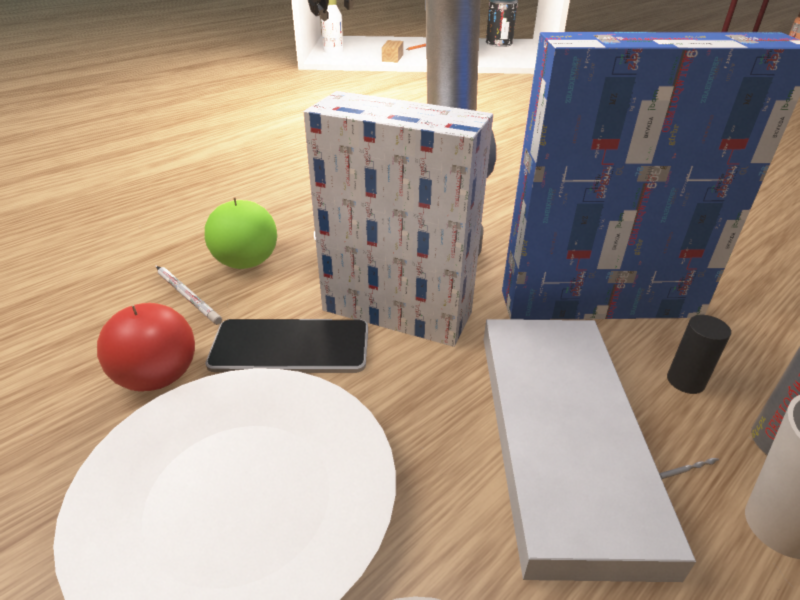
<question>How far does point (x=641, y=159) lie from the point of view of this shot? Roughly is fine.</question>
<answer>It's about 499 millimetres away.</answer>
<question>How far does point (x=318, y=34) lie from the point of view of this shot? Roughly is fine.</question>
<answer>It's about 1558 millimetres away.</answer>
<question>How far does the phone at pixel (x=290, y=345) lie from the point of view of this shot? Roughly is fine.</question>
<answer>It's about 561 millimetres away.</answer>
